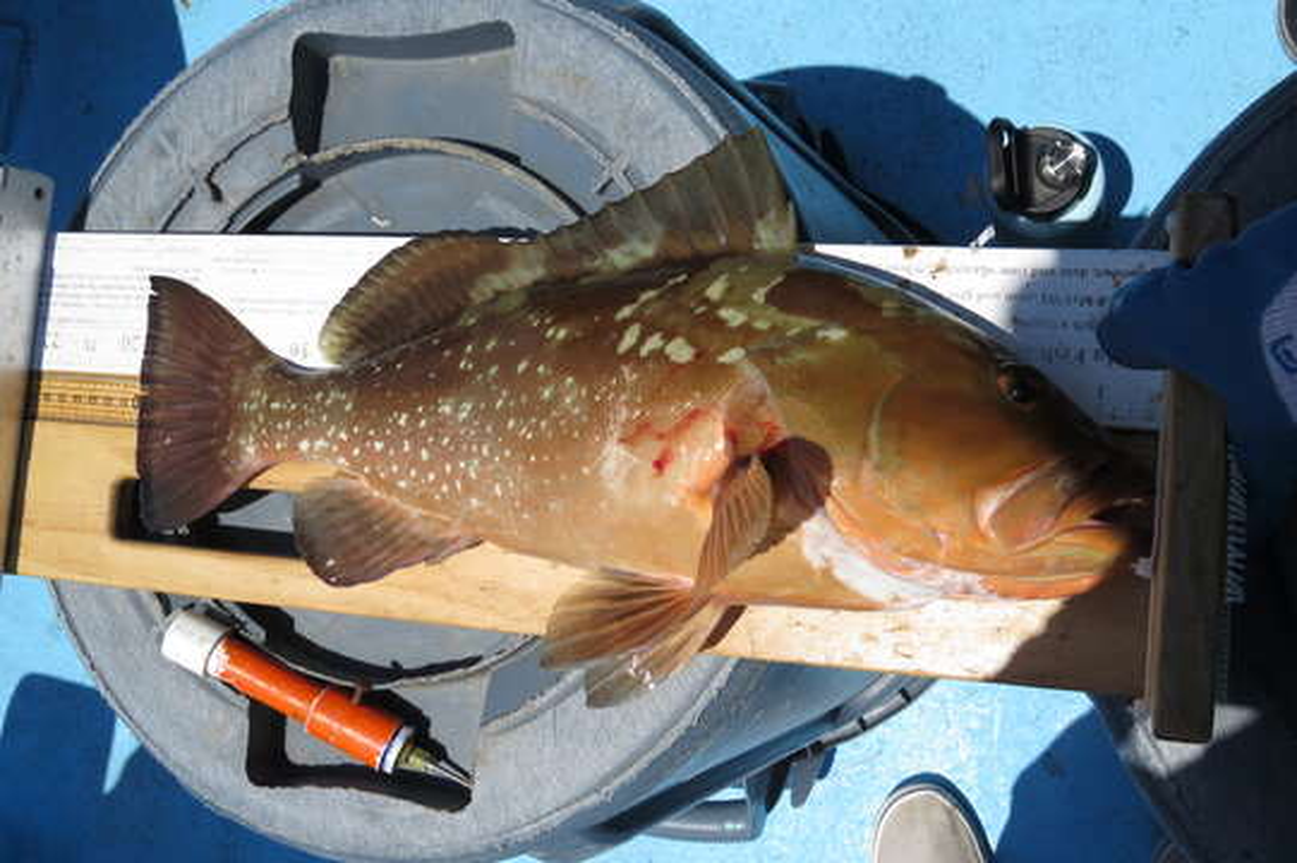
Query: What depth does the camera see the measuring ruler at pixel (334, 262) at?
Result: 0.688 m
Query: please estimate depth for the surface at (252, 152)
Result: 0.701 m
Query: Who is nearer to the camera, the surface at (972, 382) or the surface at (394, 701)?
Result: the surface at (972, 382)
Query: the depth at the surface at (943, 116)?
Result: 0.892 m
